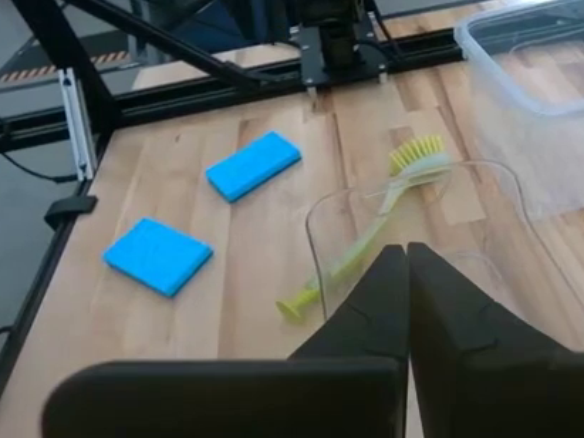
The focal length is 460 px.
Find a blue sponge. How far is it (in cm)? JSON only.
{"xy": [158, 255], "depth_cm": 47.6}
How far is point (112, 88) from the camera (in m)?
0.763
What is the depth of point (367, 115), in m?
0.624
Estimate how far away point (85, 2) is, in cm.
56.5
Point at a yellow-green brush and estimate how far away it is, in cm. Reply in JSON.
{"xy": [419, 159], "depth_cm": 50.6}
